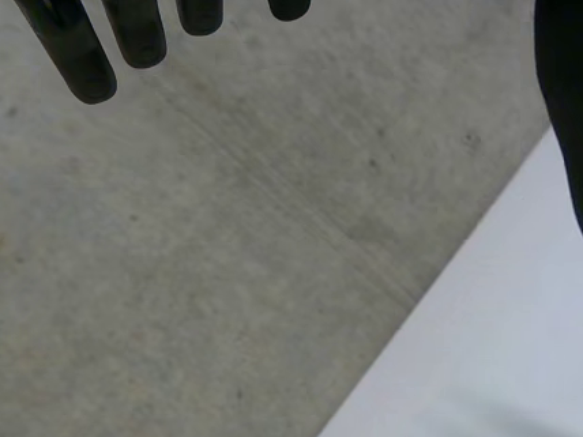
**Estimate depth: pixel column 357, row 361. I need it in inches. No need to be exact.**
25 in

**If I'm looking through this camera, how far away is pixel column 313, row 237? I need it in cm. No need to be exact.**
63 cm

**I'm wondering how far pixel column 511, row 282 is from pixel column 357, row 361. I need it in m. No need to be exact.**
0.22 m

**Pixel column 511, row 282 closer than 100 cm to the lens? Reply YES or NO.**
YES

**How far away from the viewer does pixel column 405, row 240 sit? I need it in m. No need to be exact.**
0.65 m

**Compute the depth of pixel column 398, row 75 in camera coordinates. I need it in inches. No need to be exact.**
26 in

